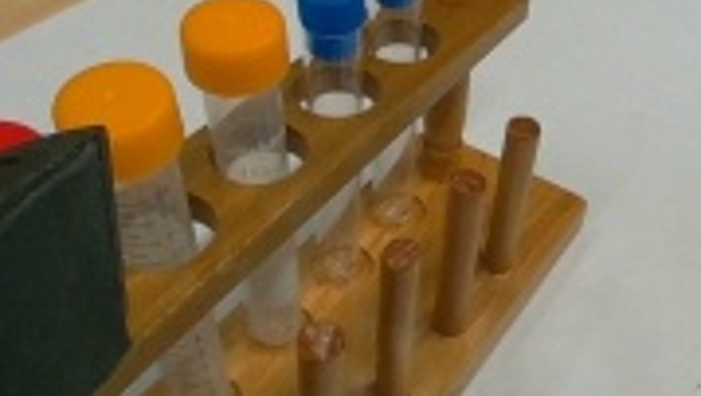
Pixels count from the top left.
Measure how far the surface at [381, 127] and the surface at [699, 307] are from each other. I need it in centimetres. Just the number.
13.6
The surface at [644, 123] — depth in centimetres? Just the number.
34.5
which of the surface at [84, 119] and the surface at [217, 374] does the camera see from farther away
surface at [217, 374]
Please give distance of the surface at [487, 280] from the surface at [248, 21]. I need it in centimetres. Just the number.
13.0
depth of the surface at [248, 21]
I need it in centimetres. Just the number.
17.1
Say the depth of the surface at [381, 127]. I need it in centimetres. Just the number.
21.3
